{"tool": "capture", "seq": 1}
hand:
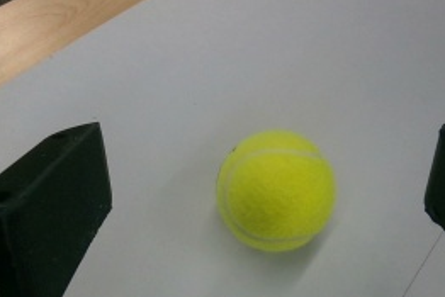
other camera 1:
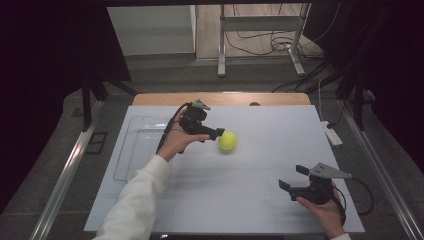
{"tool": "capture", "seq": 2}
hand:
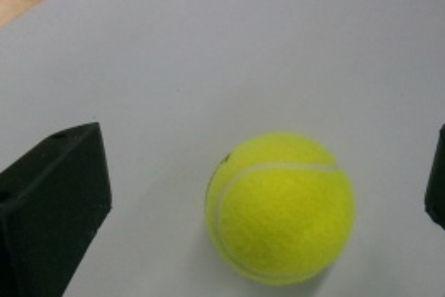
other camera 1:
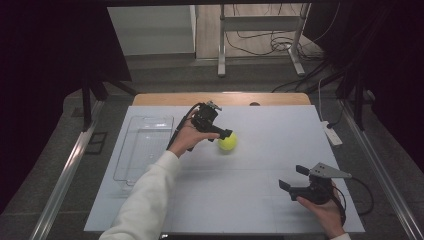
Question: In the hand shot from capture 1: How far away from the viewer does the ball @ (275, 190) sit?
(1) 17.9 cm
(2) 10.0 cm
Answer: (1) 17.9 cm

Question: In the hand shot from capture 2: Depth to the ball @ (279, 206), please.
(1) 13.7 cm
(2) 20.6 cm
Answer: (1) 13.7 cm

